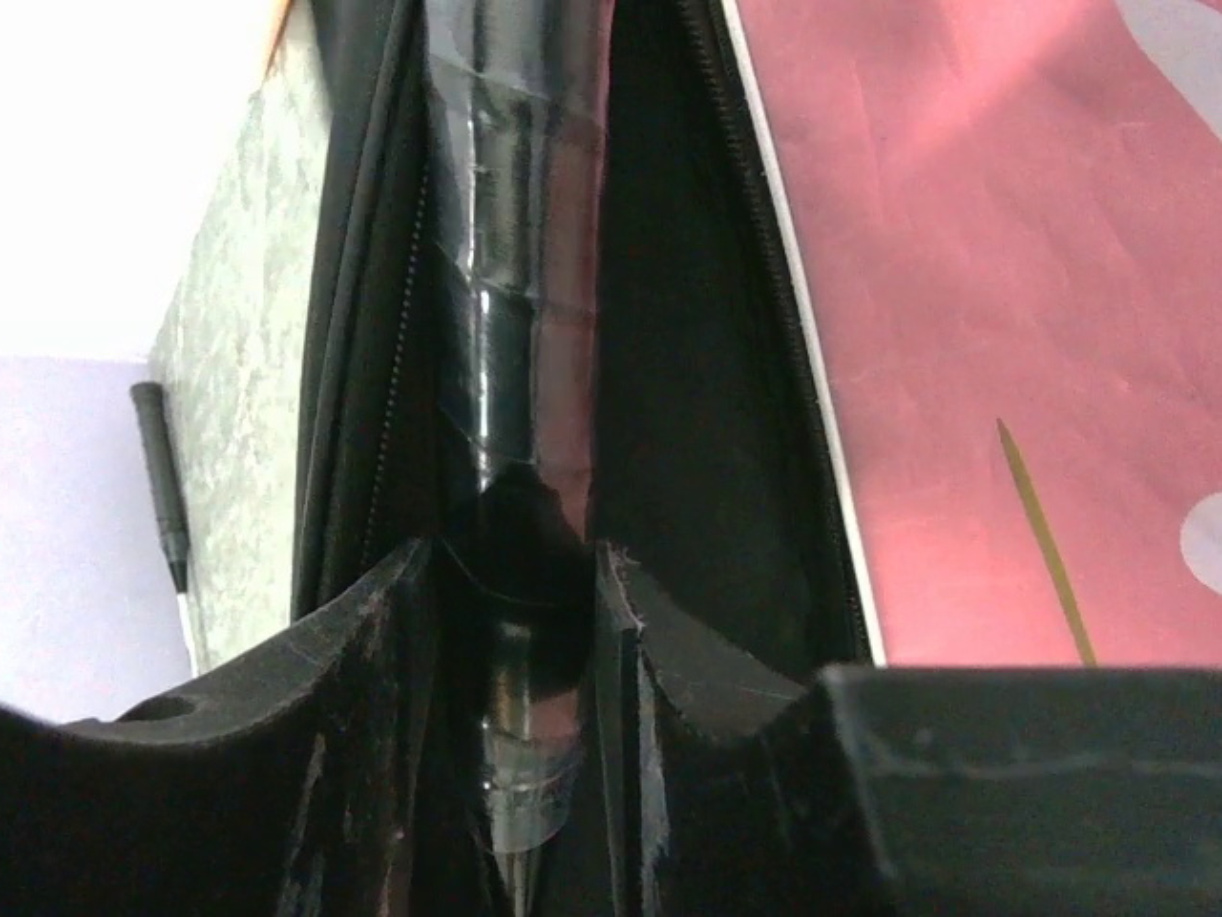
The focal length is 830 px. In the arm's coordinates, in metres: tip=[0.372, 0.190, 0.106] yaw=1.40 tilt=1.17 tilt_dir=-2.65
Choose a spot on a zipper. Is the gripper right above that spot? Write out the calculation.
Zipper: at (713, 46)
Going straight down, the gripper lands at: (720, 534)
Offset right in the image ≈ -0.007 m
Offset up in the image ≈ 0.105 m
Image right, in the arm's axes = (cos(yaw), sin(yaw)) = (cos(1.40), sin(1.40)) = (0.170, 0.985)
Image up, in the arm's axes = (-sin(yaw), cos(yaw)) = (-0.985, 0.170)
Move = offset right · image right + offset up · image up = -0.007 · (0.170, 0.985) + 0.105 · (-0.985, 0.170) = (-0.105, 0.011) m
Goal = tip + move = (0.372, 0.190) + (-0.105, 0.011) = (0.267, 0.201) m
Distance to move = √((-0.105)² + 0.011²) = 0.106 m
Lined up (within 0.02 m)? 0.106 ≥ 0.02, so no
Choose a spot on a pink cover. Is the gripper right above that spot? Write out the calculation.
Pink cover: at (1062, 161)
Going straight down, the gripper lands at: (720, 534)
Offset right in the image ≈ 0.060 m
Offset up in the image ≈ 0.067 m
Image right, in the arm's axes = (cos(yaw), sin(yaw)) = (cos(1.40), sin(1.40)) = (0.170, 0.985)
Image up, in the arm's axes = (-sin(yaw), cos(yaw)) = (-0.985, 0.170)
Move = offset right · image right + offset up · image up = 0.060 · (0.170, 0.985) + 0.067 · (-0.985, 0.170) = (-0.056, 0.070) m
Goal = tip + move = (0.372, 0.190) + (-0.056, 0.070) = (0.316, 0.260) m
Distance to move = √((-0.056)² + 0.070²) = 0.090 m
Lined up (within 0.02 m)? 0.090 ≥ 0.02, so no
